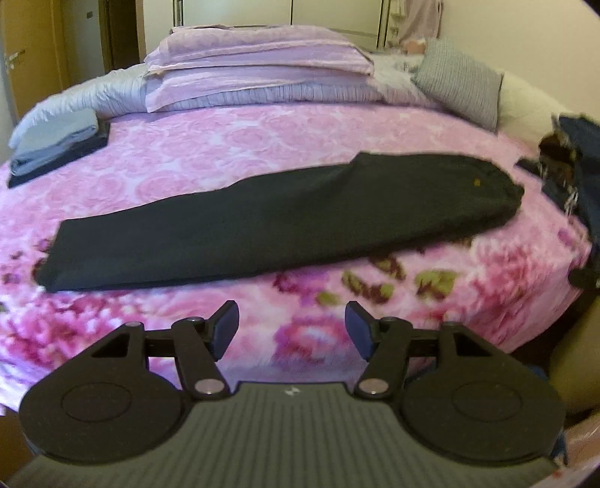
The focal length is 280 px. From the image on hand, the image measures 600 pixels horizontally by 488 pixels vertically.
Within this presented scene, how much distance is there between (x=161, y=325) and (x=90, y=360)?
231 mm

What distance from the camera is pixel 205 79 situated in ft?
2.39

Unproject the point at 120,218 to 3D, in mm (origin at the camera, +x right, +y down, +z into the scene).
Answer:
(-256, -36, 372)

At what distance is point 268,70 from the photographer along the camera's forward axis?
757mm

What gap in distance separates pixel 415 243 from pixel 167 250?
1.085 ft

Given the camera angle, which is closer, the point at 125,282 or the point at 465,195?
the point at 125,282

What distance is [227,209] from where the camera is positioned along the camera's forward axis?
15.40 inches

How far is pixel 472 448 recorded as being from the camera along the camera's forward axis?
1.41 inches

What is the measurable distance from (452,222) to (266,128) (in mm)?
497

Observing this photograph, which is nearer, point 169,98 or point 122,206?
point 122,206

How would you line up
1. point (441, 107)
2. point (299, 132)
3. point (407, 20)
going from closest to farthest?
point (299, 132) → point (441, 107) → point (407, 20)

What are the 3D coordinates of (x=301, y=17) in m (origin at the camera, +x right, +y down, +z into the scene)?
(0.084, -1.763, 1.714)

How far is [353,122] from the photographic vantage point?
29.55 inches

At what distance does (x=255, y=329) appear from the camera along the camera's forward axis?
0.914ft

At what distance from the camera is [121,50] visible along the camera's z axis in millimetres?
2341

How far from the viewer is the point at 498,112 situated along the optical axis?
2.926 feet

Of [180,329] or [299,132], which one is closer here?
[180,329]

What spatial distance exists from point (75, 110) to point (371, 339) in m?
1.06

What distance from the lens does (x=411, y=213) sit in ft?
1.29

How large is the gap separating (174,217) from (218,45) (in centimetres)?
63.7

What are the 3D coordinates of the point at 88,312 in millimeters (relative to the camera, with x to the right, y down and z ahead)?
(-233, 81, 261)

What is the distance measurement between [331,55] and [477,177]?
58.5 cm

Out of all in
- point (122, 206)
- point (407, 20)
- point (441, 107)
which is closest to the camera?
point (122, 206)
